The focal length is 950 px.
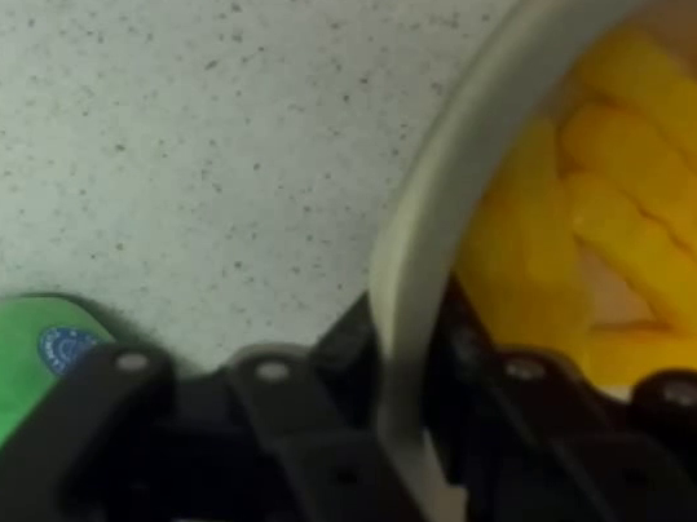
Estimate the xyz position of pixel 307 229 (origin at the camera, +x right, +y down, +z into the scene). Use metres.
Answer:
(-0.013, -0.009, 0.281)

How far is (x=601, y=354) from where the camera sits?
0.197m

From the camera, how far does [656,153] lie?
0.602 feet

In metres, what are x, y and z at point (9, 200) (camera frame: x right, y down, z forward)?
(-0.100, -0.018, 0.269)

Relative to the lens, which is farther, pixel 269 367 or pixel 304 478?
pixel 269 367

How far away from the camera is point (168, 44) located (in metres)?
0.242

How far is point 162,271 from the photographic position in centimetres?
28.7

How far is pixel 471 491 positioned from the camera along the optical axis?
14.0 centimetres

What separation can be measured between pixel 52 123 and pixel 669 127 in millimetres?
158

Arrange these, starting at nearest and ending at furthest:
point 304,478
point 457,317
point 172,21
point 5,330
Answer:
1. point 304,478
2. point 457,317
3. point 172,21
4. point 5,330

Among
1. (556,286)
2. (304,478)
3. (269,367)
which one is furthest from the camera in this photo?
(556,286)

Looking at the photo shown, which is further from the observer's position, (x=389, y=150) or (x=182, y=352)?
(x=182, y=352)

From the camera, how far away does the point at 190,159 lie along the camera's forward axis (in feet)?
0.866

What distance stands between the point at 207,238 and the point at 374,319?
0.467ft

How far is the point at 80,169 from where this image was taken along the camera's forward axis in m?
0.264

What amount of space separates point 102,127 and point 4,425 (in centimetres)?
8.6

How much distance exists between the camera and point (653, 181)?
0.607 ft

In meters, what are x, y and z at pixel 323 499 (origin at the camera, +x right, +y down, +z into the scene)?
(-0.003, 0.024, 0.096)

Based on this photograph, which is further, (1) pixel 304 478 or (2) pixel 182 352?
(2) pixel 182 352

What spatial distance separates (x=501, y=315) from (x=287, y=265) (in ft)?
0.396

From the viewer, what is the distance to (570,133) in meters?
0.181

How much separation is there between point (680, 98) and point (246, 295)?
0.151 m
